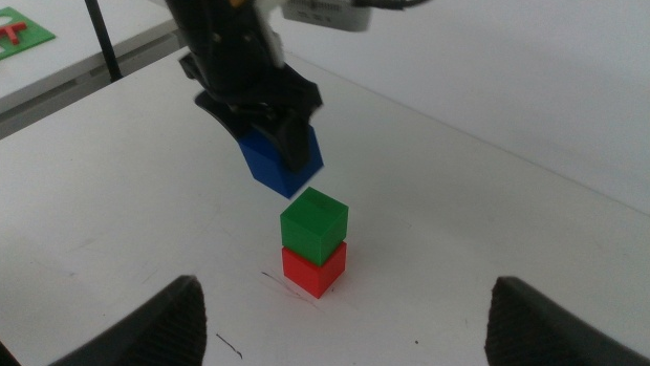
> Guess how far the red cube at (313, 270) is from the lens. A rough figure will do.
48 cm.
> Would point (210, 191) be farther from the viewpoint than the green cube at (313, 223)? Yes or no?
Yes.
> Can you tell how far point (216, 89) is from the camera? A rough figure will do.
33 cm.
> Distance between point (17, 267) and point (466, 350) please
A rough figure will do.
50 cm.
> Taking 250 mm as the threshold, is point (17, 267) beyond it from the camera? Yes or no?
Yes.
